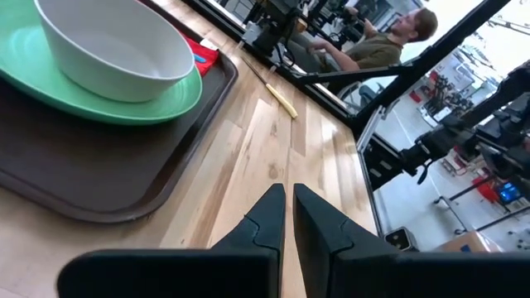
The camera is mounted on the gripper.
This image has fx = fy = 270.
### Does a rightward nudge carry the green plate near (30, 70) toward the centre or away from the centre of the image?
toward the centre

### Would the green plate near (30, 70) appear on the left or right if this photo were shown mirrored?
right

